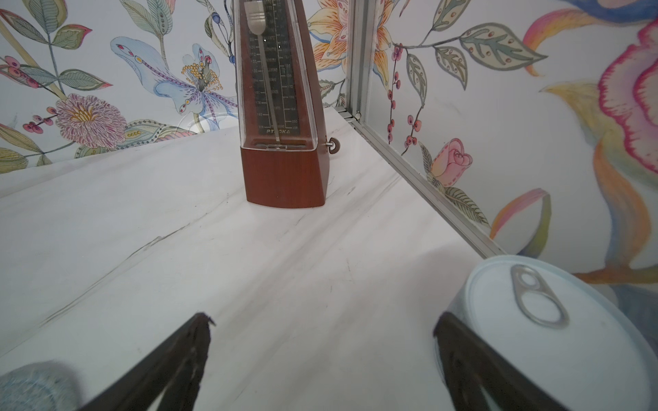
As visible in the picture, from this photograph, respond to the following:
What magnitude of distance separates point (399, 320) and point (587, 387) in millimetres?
93

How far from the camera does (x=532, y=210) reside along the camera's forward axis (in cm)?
22.8

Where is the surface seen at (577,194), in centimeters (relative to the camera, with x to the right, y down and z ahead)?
(21.7, 0.0, 19.3)

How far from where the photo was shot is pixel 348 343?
0.534 feet

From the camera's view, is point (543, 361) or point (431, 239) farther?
point (431, 239)

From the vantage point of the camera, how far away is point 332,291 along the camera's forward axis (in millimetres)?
190

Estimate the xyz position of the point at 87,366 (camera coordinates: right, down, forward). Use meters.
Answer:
(-0.156, 0.109, 0.155)

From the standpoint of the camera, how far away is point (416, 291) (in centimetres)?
18.7

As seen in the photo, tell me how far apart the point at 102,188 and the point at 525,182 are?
1.616ft

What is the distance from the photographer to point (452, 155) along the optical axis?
1.001 feet

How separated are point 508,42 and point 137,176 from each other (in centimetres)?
45.2

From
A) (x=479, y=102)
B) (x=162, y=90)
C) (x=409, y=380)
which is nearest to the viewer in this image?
(x=409, y=380)

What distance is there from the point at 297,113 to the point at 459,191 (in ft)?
0.78

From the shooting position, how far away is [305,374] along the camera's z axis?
151mm

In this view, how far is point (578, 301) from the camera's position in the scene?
0.12 m

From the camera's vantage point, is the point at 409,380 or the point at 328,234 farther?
the point at 328,234

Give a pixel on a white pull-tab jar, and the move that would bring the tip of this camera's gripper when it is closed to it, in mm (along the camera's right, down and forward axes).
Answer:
(555,338), offset (113, 13, 14)

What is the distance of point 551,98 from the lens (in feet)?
0.64
